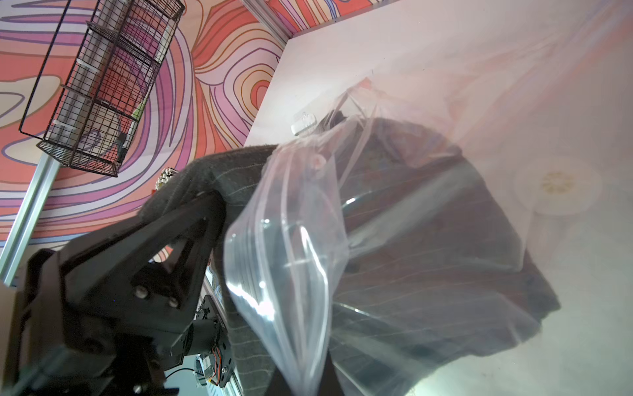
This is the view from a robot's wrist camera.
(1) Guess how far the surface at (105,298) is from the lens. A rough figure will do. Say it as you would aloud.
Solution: One hundred twelve millimetres
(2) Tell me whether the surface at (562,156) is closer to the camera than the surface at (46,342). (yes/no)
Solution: No
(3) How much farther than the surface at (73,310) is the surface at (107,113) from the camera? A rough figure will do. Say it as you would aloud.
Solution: Four hundred eight millimetres
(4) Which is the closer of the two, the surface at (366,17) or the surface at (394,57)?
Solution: The surface at (394,57)
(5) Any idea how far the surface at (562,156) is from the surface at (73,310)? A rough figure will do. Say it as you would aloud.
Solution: Three hundred ninety millimetres
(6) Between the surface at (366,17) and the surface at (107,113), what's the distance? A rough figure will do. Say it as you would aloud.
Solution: Six hundred twenty-one millimetres
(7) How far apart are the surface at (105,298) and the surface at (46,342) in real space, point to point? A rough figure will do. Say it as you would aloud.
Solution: Twenty-four millimetres
